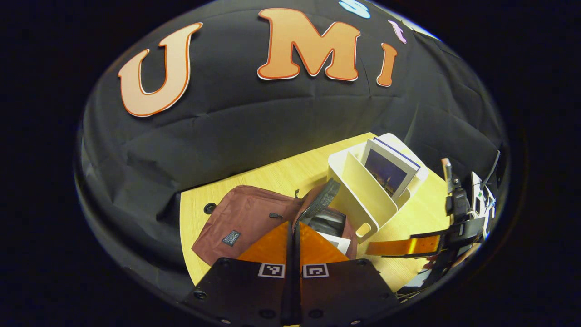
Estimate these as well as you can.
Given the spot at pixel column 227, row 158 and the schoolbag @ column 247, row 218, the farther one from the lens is the spot at pixel column 227, row 158.
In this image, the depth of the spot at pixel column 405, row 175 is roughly 26.9 centimetres.
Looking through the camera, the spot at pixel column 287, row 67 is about 32.5 centimetres away.
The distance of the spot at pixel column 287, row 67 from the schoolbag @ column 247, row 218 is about 50.1 centimetres.
